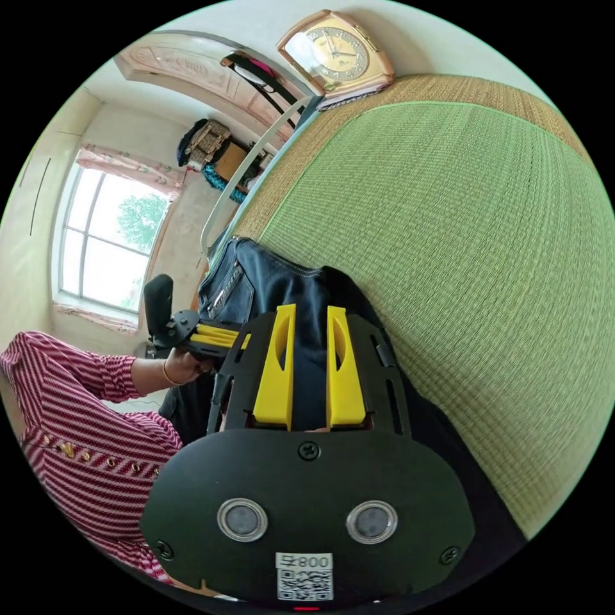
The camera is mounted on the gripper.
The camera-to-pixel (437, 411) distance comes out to 5.7 inches.
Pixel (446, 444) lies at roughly 4.7 inches from the camera.
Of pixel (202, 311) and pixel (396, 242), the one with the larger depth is pixel (202, 311).
